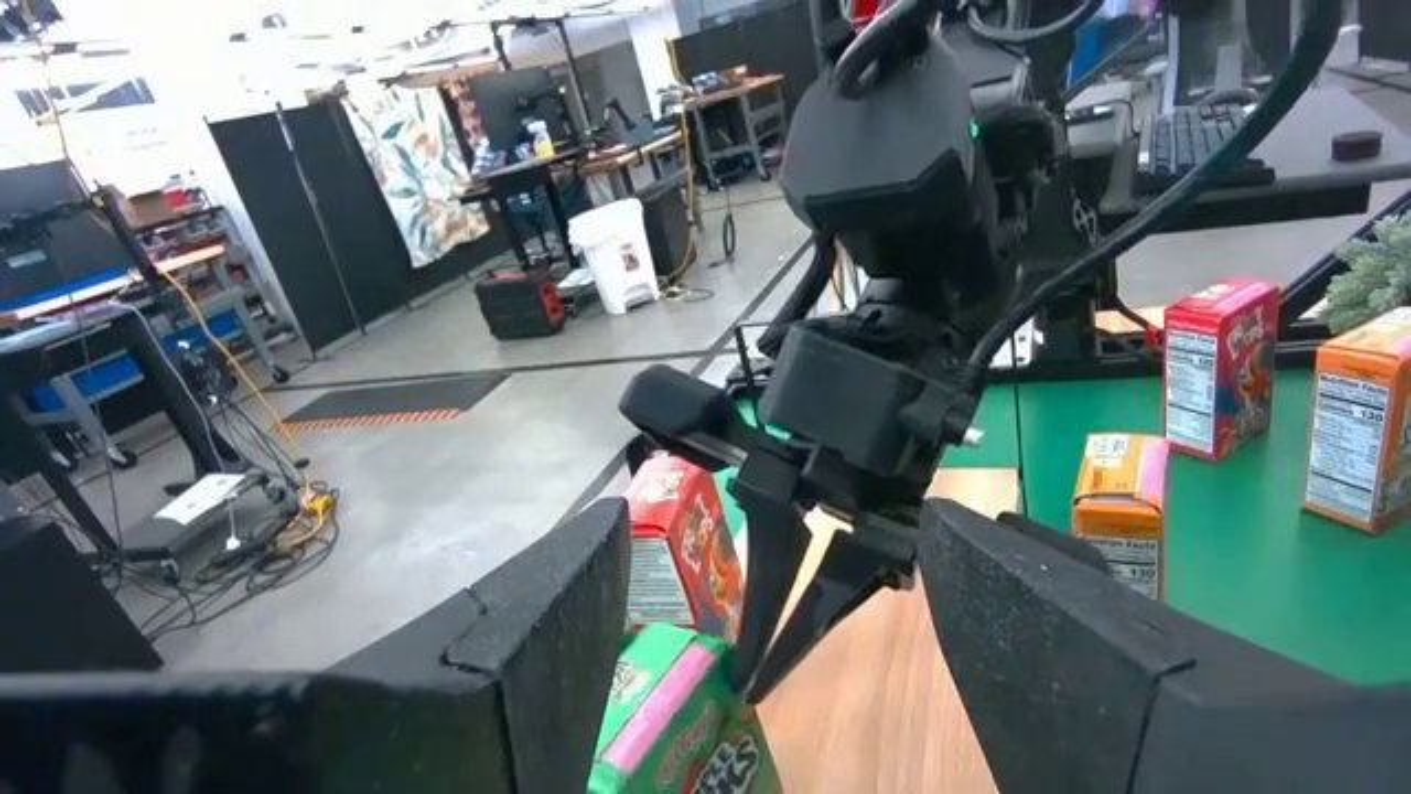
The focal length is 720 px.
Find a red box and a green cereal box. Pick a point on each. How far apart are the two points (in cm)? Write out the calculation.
Red box: pixel (1222, 323), depth ≈ 50.5 cm
Green cereal box: pixel (684, 746), depth ≈ 24.9 cm
Difference across the image ≈ 41.4 cm
Depth difference = 50.5 - 24.9 = 25.6 cm
Straight-line distance = √(difference across the image² + depth difference²) = √(41.4² + 25.6²) = 48.7 cm
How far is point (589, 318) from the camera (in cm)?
460.5
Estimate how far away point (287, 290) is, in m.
5.086
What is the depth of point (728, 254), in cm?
510.3
